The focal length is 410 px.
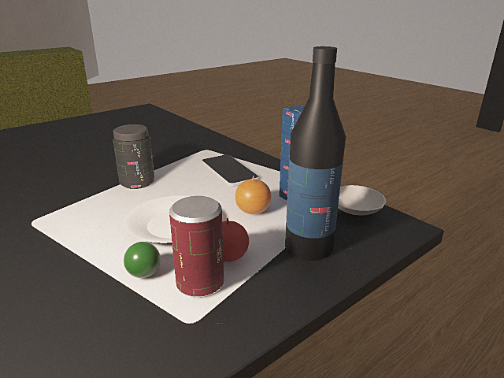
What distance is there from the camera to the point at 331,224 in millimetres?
600

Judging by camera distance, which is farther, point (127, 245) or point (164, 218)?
point (164, 218)

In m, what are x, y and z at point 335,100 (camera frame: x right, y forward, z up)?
(0.876, 4.270, 0.925)

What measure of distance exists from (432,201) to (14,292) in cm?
218.2

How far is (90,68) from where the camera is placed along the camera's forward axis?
5.144 m

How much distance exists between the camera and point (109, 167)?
3.046 ft

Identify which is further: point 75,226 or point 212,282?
point 75,226

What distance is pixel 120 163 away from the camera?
80.3 centimetres

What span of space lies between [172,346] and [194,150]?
24.71 inches

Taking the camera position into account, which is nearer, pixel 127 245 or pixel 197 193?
pixel 127 245

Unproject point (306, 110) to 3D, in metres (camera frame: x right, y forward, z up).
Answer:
(0.073, 0.542, 0.104)

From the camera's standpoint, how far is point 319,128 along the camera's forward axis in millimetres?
533

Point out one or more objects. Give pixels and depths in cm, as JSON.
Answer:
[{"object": "bowl", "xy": [360, 200], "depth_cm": 78.2}, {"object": "can", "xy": [197, 245], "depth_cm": 50.1}]

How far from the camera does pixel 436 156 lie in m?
2.884

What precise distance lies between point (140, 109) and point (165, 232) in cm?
79.0

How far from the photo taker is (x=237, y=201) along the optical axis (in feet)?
2.367

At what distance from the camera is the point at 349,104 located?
4131mm

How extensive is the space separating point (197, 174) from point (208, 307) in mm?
417
